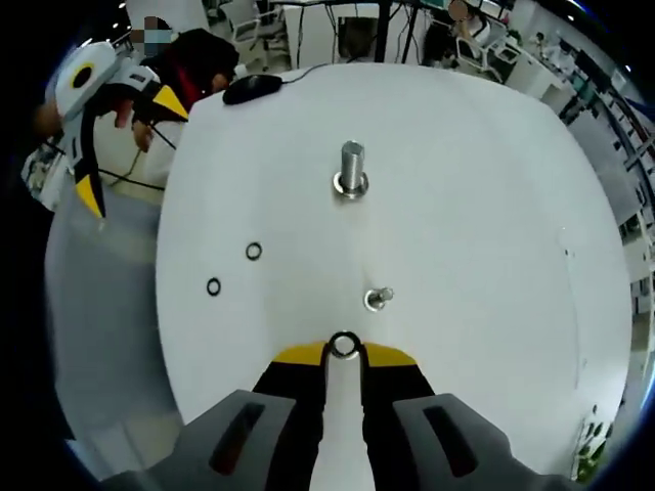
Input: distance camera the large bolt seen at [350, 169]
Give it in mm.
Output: about 177 mm
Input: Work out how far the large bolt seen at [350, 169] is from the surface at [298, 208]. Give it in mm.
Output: about 72 mm
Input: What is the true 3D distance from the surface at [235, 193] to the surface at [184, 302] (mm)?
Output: about 137 mm
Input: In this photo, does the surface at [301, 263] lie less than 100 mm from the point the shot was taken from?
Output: no
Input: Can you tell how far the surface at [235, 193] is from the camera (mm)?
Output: about 228 mm
